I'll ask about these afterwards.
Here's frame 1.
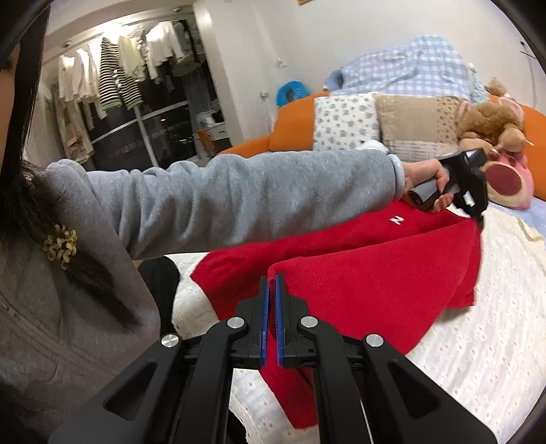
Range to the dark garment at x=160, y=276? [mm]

From the lens, the dark garment at x=160, y=276 is about 462 millimetres away.

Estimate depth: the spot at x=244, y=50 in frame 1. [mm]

The camera is separated from the spot at x=244, y=50 in frame 1 by 1369 millimetres.

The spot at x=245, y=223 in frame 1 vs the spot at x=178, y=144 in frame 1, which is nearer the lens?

Comparing the spot at x=245, y=223 in frame 1 and the spot at x=178, y=144 in frame 1, the smaller distance from the camera belongs to the spot at x=245, y=223 in frame 1.

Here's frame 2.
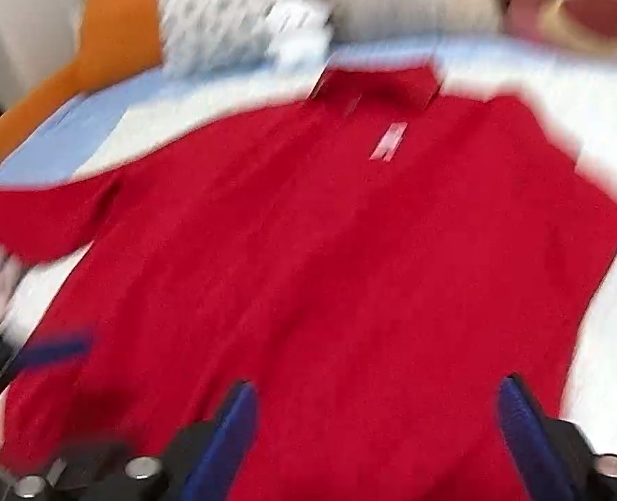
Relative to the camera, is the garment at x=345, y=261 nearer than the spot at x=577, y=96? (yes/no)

Yes

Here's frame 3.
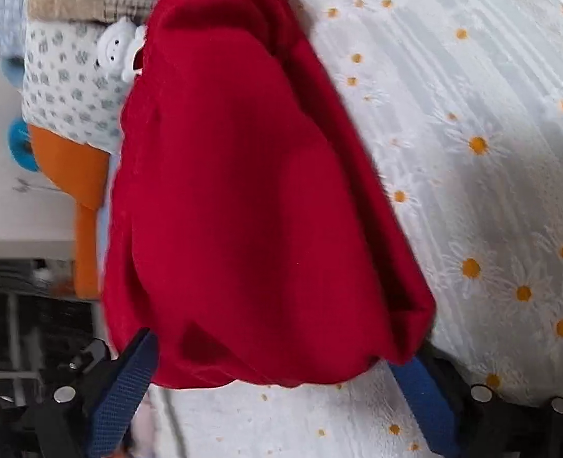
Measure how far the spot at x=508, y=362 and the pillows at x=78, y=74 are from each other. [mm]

A straight line from the spot at x=508, y=362 to the pillows at x=78, y=74 would be 827 millimetres long.

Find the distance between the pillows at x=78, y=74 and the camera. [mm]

In this image, the depth of the pillows at x=78, y=74 is roughly 558 millimetres.

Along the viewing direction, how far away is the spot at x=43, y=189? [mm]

Along the camera's viewing axis, the spot at x=43, y=189 is 1379 millimetres out.

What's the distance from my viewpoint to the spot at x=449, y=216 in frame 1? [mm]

The picture puts the spot at x=449, y=216 in frame 1 at a depth of 391 millimetres.

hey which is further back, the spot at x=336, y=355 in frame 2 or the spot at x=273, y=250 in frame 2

As for the spot at x=336, y=355 in frame 2 and the spot at x=273, y=250 in frame 2, the farther away is the spot at x=273, y=250 in frame 2.

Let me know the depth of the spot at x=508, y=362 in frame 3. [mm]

Relative to the camera, the spot at x=508, y=362 in frame 3 sits at a depth of 61 millimetres.

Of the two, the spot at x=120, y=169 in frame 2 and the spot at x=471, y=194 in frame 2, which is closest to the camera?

Looking at the spot at x=120, y=169 in frame 2 and the spot at x=471, y=194 in frame 2, what sits nearer the lens is the spot at x=471, y=194 in frame 2.

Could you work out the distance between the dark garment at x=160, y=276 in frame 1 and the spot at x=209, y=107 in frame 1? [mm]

Between the dark garment at x=160, y=276 in frame 1 and the spot at x=209, y=107 in frame 1, the distance is 2982 millimetres.

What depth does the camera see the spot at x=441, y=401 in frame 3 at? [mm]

The camera depth at the spot at x=441, y=401 in frame 3 is 65 millimetres.

